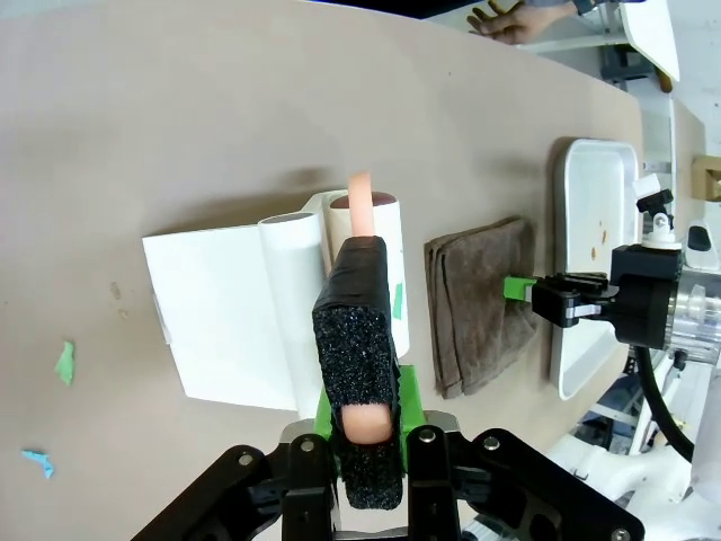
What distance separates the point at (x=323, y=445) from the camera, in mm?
I'd estimate 105 millimeters.
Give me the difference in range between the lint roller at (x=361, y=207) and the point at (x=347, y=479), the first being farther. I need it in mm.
About 46 millimeters.
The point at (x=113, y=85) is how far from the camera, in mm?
The depth is 175 millimeters.
